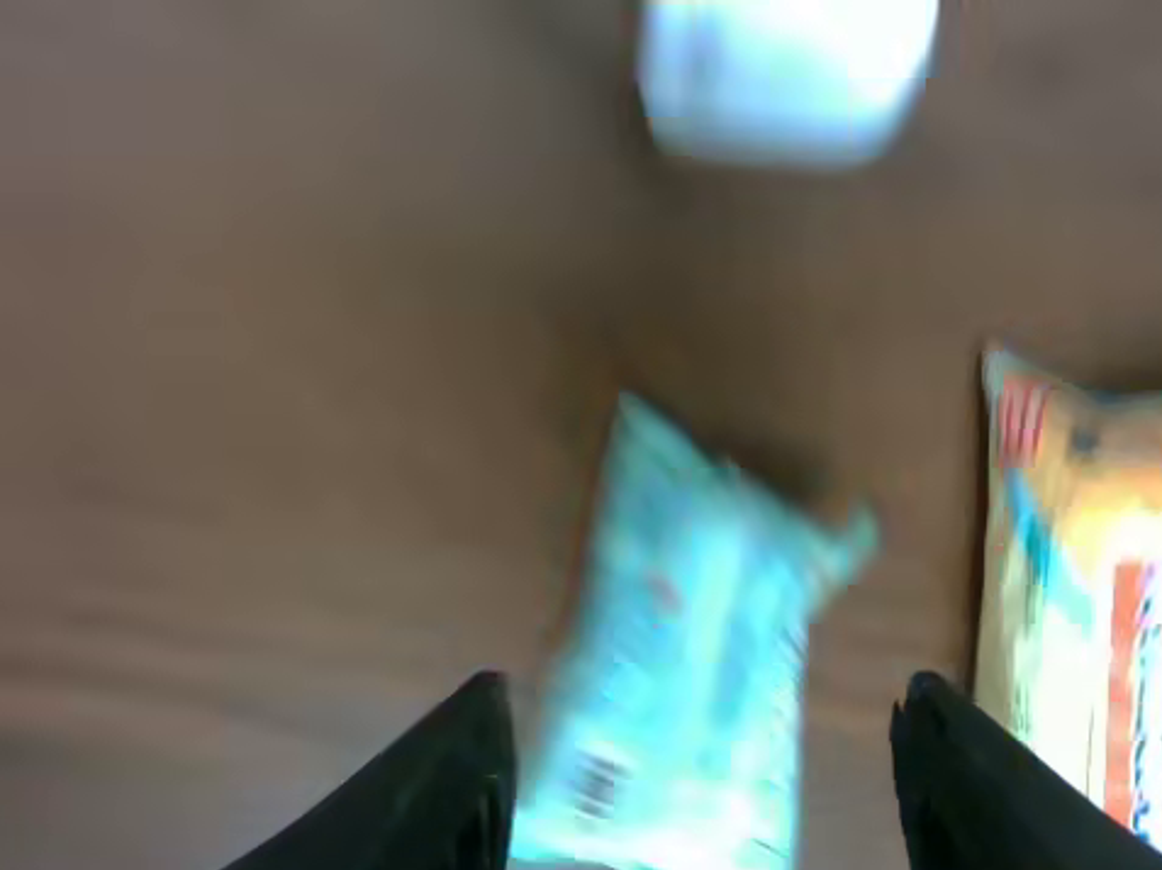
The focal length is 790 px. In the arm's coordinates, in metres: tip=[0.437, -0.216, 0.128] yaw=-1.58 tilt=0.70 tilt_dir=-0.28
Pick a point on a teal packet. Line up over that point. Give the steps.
Teal packet: pixel (661, 759)
Spot straight below the gripper: (599, 663)
Error right in the image ≈ 0.014 m
Error up in the image ≈ -0.021 m
Image right, in the arm's axes = (cos(yaw), sin(yaw)) = (cos(-1.58), sin(-1.58)) = (-0.009, -1.000)
Image up, in the arm's axes = (-sin(yaw), cos(yaw)) = (1.000, -0.009)
Move = error right × image right + error up × image up = 0.014 × (-0.009, -1.000) + (-0.021) × (1.000, -0.009) = (-0.021, -0.014) m
New position = tip + move = (0.437, -0.216) + (-0.021, -0.014) = (0.416, -0.230) m
Distance to move = √((-0.021)² + (-0.014)²) = 0.025 m
Lined up already (within 0.02 m)? 0.025 ≥ 0.02, so no
